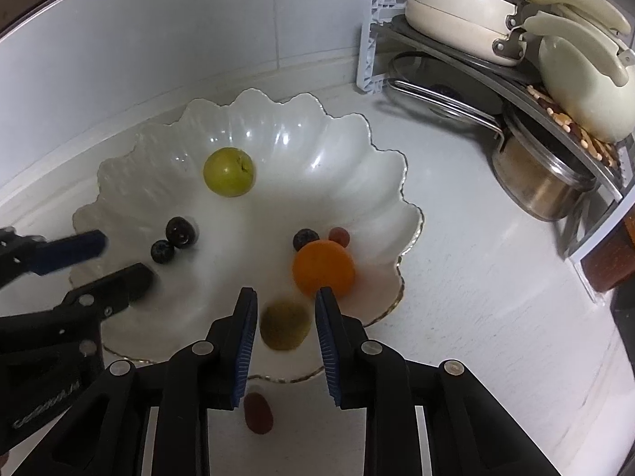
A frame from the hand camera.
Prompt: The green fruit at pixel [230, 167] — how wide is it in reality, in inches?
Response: 1.9 in

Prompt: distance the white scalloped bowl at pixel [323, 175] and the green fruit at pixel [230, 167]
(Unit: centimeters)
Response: 9.1 cm

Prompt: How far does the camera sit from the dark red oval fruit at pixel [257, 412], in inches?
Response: 6.2 in

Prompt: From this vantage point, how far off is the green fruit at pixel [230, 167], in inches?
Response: 9.6 in

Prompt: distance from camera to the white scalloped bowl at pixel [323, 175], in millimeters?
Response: 272 mm

